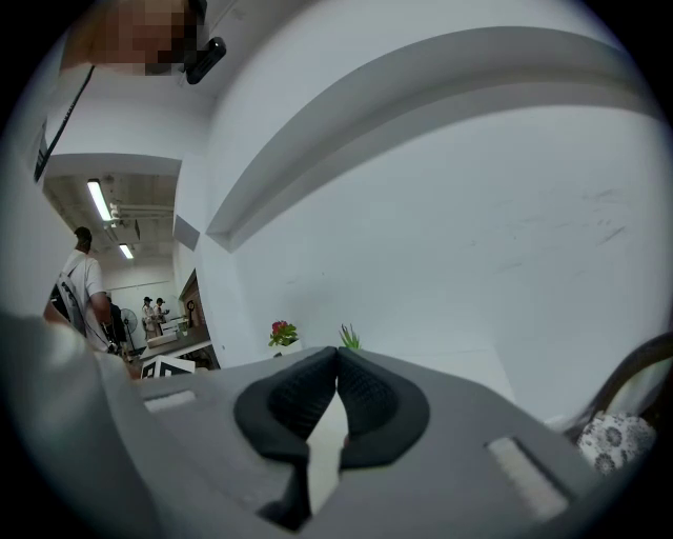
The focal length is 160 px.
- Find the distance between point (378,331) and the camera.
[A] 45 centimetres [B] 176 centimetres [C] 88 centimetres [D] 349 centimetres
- A
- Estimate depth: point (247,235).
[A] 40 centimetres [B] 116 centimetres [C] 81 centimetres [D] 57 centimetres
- C
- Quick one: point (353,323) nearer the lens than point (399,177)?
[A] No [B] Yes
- A
